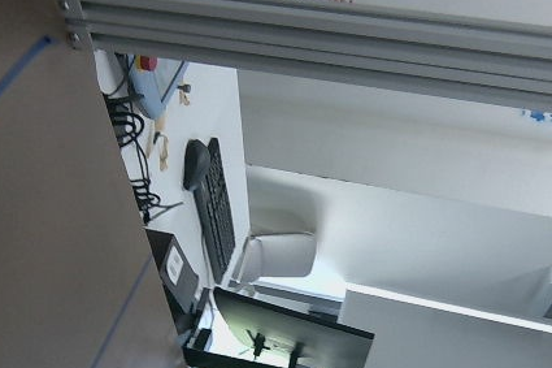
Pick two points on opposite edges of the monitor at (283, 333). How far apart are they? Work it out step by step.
Real size ≈ 30.8 cm
Edge pixels: (221, 315), (366, 357)
Apparent size = √((366 - 221)² + (357 - 315)²) = 151 px
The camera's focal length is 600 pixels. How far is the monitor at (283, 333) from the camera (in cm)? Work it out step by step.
Distance = focal length × real size / apparent size = 600 × 30.8 / 151 = 122.4 cm
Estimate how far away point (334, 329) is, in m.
1.095
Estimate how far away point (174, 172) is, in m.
1.183
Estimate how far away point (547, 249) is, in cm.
247.3
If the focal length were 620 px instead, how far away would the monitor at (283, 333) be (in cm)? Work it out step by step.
Distance = focal length × real size / apparent size = 620 × 30.8 / 151 = 126.5 cm
